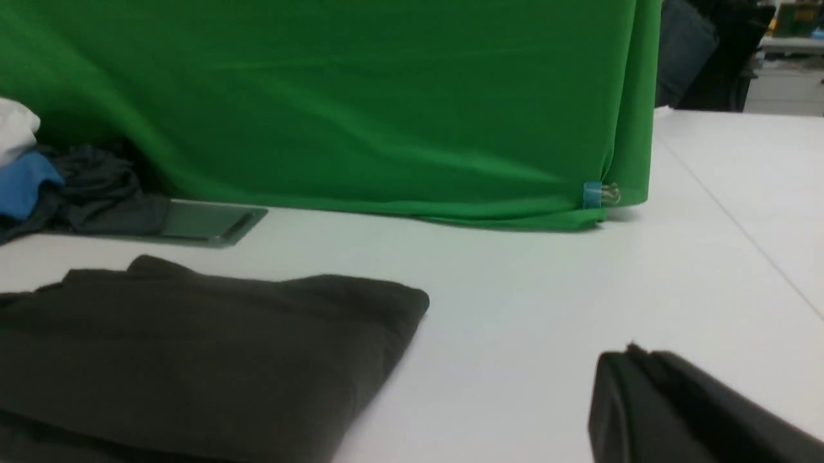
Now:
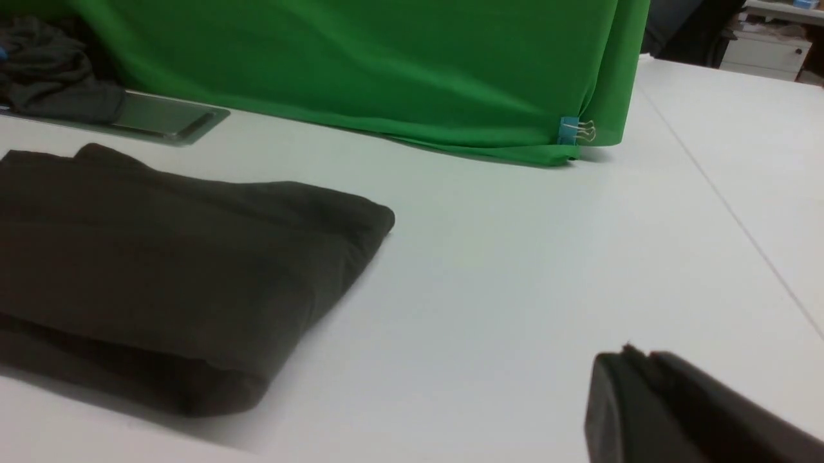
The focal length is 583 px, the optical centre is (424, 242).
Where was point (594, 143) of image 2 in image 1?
[620, 204]
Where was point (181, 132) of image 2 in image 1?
[224, 235]
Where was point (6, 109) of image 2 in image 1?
[65, 230]
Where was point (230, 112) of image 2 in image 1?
[268, 210]
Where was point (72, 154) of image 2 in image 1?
[125, 267]
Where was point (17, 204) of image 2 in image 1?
[77, 322]
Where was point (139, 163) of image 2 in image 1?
[186, 270]
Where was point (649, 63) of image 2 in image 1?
[668, 116]
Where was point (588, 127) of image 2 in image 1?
[612, 190]
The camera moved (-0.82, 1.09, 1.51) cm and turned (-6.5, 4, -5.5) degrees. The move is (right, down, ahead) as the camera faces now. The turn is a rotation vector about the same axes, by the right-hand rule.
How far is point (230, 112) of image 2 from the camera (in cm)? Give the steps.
Match in image 1: (268, 210)
Lens distortion: small
Without the rotation = (268, 210) rotated by (6.5, -4, 5.5) degrees = (228, 124)
Parallax in y = 124 - 112 = 12 px
Pixels from centre = 124 - 242 = -118 px
Depth = (focal length · move down - pixels from centre · move ahead) / parallax = (583 · 1.09 - (-118) · 1.51) / 12 = (635.47 - (-178.18)) / 12 = 813.65 / 12 = 67.8 cm
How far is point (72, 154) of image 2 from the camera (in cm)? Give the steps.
Match in image 1: (125, 267)
Lens distortion: small
Without the rotation = (125, 267) rotated by (6.5, -4, 5.5) degrees = (72, 168)
Parallax in y = 168 - 154 = 14 px
Pixels from centre = 168 - 242 = -74 px
Depth = (focal length · move down - pixels from centre · move ahead) / parallax = (583 · 1.09 - (-74) · 1.51) / 14 = (635.47 - (-111.74)) / 14 = 747.21 / 14 = 53.4 cm
